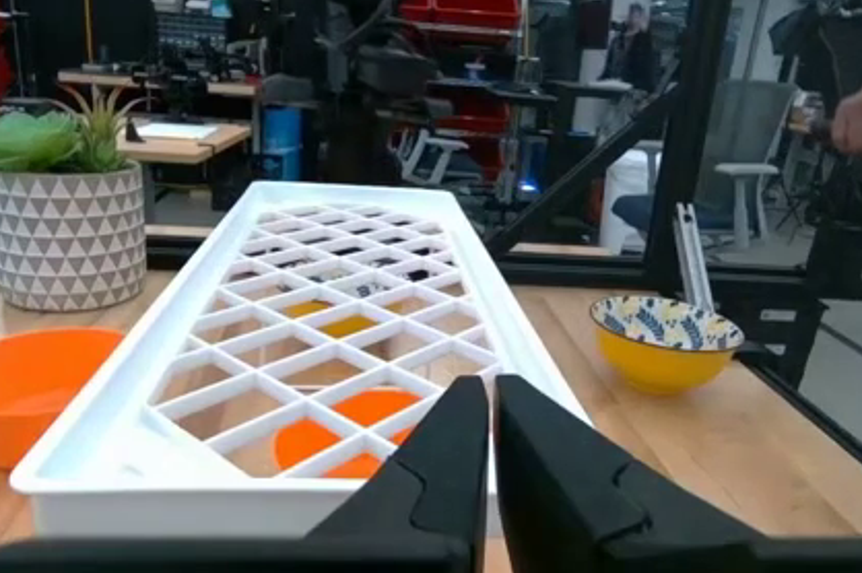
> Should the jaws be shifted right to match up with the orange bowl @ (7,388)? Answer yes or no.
no
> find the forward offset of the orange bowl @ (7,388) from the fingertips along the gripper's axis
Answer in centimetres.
28.6
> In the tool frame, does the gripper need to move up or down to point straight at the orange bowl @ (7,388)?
down
